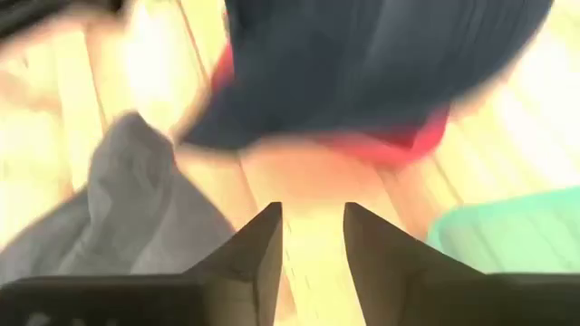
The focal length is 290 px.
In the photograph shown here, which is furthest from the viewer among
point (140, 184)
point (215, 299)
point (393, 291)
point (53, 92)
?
point (53, 92)

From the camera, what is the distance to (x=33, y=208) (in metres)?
0.327

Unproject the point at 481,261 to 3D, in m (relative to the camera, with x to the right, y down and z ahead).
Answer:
(0.154, 0.078, 0.233)

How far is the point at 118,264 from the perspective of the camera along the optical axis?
0.235 metres

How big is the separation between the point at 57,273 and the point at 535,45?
0.474 metres

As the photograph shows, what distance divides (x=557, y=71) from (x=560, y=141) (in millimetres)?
70

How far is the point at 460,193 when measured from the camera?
25.2cm

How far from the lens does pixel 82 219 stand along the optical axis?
0.248 meters

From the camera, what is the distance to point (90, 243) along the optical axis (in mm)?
235

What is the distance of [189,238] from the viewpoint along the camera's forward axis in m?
0.243

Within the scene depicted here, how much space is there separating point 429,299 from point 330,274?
0.208 meters

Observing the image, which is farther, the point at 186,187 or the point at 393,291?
the point at 186,187

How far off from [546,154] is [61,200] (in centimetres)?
48.2

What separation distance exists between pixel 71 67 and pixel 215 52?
0.669 feet

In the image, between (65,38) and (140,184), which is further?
(65,38)

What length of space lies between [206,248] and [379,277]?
0.194 m

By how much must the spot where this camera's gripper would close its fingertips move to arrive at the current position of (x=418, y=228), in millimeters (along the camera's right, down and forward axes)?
(100, 37, 140)

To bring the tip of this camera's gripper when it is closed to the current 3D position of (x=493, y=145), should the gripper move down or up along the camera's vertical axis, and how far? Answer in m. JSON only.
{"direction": "up", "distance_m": 0.035}

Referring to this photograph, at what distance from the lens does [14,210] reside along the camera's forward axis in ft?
1.085

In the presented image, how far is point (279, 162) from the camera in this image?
0.290 meters

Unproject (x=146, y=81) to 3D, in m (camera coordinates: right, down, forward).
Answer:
(-0.172, -0.101, 0.354)

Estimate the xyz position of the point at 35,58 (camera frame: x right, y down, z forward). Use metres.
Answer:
(-0.350, -0.146, 0.402)

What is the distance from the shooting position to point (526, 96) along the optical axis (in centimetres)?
26.7

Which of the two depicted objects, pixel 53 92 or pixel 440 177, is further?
pixel 53 92

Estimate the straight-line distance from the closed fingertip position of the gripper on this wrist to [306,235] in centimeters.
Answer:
16.2

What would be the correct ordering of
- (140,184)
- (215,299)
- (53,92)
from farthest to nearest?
(53,92) > (140,184) > (215,299)

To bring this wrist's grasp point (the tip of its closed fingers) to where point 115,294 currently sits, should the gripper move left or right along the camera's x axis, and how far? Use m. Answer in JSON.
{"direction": "left", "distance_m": 0.031}
